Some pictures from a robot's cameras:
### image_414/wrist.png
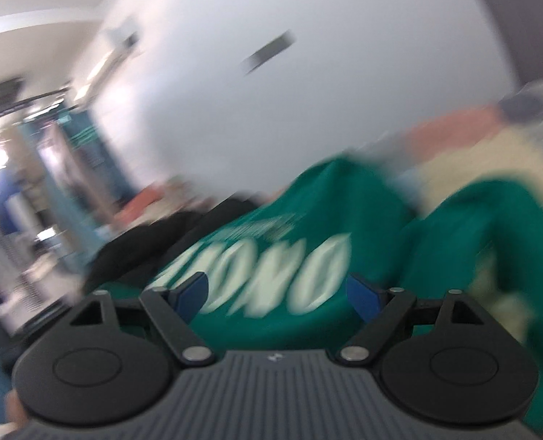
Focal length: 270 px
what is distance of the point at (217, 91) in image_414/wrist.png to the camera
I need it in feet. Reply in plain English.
I'd say 5.5 ft.

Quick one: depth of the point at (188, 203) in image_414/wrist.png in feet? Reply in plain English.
Around 6.7 ft.

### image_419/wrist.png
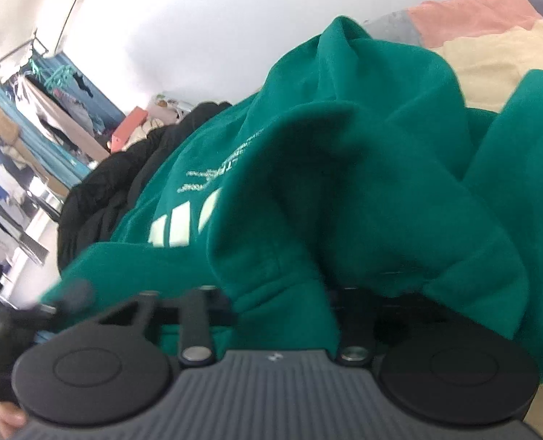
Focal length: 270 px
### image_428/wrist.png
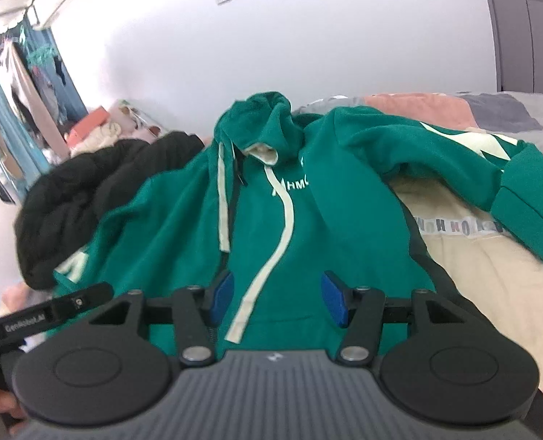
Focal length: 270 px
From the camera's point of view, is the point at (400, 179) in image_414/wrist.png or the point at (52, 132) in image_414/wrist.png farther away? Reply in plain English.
The point at (52, 132) in image_414/wrist.png, I'd say.

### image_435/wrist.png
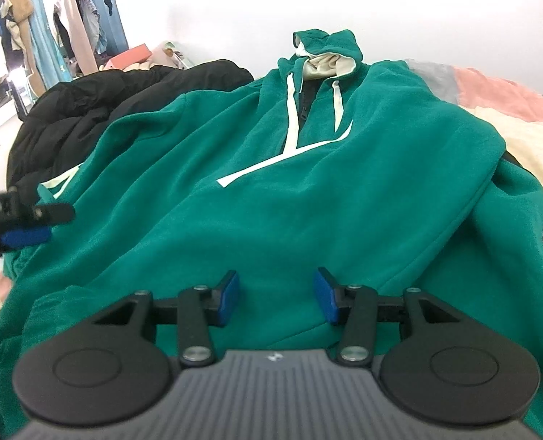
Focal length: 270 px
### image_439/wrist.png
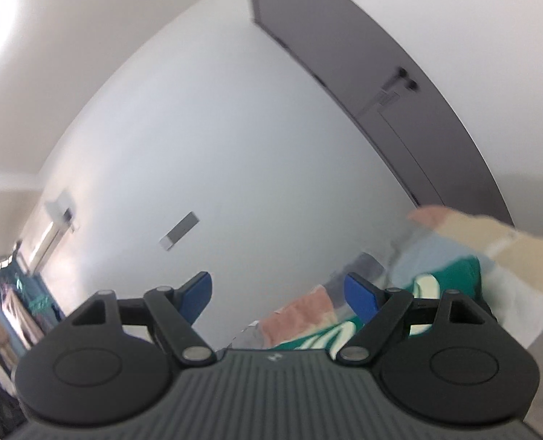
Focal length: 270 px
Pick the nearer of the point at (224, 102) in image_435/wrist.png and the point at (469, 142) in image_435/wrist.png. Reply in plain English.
the point at (469, 142) in image_435/wrist.png

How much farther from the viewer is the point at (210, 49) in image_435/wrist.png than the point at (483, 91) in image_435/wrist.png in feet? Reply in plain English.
The point at (210, 49) in image_435/wrist.png is farther by 4.1 ft.

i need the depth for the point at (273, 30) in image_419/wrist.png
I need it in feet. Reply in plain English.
Somewhere near 4.1 ft.

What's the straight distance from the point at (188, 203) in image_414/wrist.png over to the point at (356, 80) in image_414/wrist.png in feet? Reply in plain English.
Around 4.9 ft.

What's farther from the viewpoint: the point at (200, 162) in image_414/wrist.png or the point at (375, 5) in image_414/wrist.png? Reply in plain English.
The point at (200, 162) in image_414/wrist.png, it's more distant.

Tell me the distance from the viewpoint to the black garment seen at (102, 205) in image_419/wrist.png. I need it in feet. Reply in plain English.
2.1 ft, roughly.

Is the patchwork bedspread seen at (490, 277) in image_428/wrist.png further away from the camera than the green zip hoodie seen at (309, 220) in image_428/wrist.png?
No.

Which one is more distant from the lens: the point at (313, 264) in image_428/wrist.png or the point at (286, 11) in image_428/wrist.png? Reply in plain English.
The point at (286, 11) in image_428/wrist.png, it's more distant.

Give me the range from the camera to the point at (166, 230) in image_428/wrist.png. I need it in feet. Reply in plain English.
Around 1.3 ft.

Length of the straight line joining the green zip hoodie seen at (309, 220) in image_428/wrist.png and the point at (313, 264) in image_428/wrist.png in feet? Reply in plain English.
0.2 ft

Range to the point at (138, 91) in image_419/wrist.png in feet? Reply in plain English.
Maybe 6.0 ft.

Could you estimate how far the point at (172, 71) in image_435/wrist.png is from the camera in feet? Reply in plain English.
2.4 ft from the camera.

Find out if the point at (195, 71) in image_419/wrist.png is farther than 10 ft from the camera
No.

